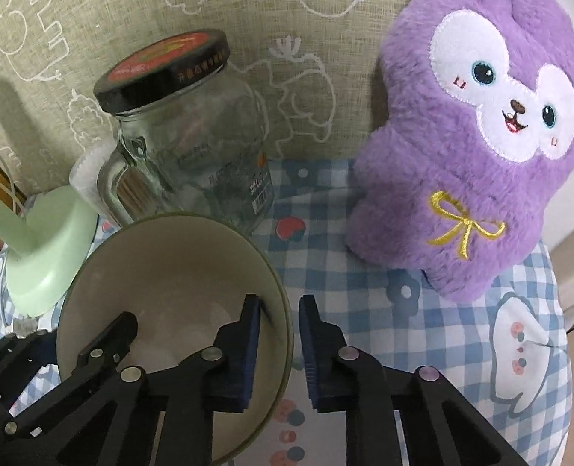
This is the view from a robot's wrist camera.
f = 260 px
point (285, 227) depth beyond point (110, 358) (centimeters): 10.7
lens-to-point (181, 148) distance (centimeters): 11.4
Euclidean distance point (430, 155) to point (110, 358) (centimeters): 18.0
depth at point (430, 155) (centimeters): 10.7
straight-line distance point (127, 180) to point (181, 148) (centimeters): 3.6
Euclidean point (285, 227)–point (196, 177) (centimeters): 8.9
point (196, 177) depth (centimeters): 12.9
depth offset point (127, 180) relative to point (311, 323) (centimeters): 2.2
